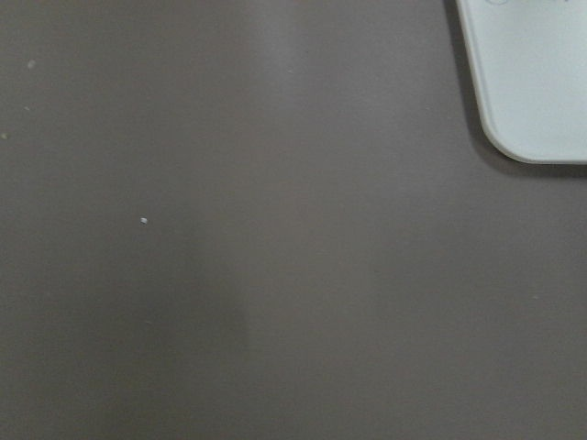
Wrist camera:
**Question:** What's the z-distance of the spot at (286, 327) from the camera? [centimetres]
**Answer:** 27.5

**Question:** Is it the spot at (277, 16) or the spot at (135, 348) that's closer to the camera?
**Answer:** spot at (135, 348)

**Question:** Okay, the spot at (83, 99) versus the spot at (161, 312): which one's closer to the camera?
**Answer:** spot at (161, 312)

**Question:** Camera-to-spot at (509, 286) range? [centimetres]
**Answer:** 29.2

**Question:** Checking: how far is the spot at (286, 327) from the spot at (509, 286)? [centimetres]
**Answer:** 15.5

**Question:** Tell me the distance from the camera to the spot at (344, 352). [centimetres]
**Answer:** 27.1

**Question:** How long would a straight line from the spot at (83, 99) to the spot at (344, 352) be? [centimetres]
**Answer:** 26.2

